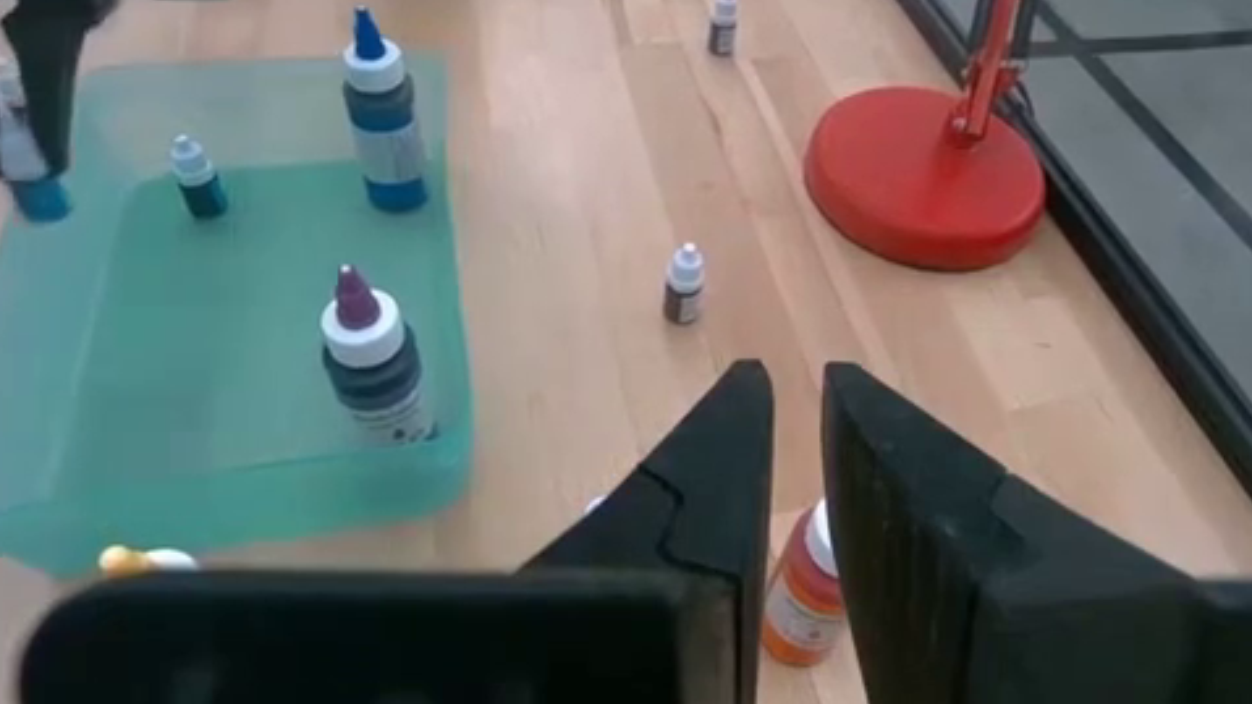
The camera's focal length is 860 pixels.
**How wide does the bigger blue bottle at <391, 155> measure? Reply in plain English.**
roughly 32 mm

**What's the distance between the orange bottle at <805, 592> and the bigger blue bottle at <391, 155>? Reply in plain English.**
It's about 304 mm.

**Do you think the bigger blue bottle at <391, 155> or the orange bottle at <805, 592> is closer to the camera? Reply in plain English.**
the orange bottle

